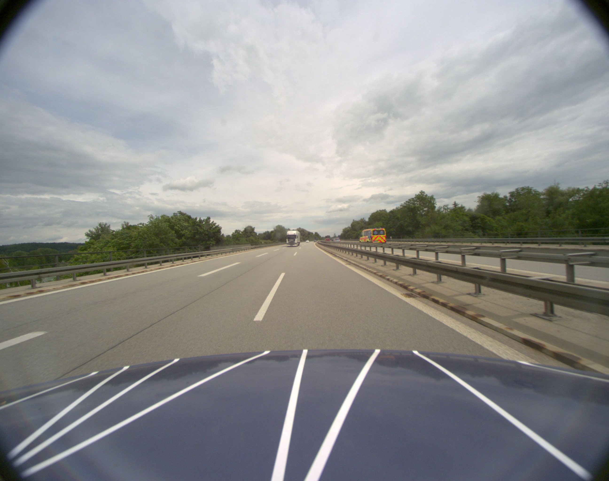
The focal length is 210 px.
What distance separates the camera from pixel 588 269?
12.2ft

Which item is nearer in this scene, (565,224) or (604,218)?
(565,224)

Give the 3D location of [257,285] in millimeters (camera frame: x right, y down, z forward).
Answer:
(-1819, 1612, 7996)

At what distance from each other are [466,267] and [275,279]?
7.26m

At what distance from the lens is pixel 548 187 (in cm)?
7050

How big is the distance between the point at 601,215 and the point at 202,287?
70637 mm

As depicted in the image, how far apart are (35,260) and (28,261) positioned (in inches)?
9.4

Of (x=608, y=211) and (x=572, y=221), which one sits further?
(x=608, y=211)

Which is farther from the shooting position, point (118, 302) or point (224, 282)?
point (224, 282)

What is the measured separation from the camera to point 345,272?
34.3 ft

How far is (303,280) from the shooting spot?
8880 millimetres

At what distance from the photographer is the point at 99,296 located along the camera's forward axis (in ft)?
23.0

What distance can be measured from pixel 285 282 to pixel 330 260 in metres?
8.20

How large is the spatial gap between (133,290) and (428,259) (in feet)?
42.7

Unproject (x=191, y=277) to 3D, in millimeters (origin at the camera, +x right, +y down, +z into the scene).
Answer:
(-5509, 1648, 10349)

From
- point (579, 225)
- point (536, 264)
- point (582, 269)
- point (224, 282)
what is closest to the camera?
point (582, 269)

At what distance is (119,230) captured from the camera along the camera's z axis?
62450 mm

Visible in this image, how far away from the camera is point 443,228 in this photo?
44.2 m

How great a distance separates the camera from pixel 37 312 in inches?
214

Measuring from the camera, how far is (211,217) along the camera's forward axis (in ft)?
165

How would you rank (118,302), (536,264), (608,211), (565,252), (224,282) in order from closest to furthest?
(536,264) → (118,302) → (224,282) → (565,252) → (608,211)

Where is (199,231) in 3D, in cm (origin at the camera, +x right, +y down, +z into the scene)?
(-2280, -241, 4576)

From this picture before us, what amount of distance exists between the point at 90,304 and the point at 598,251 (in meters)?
24.3
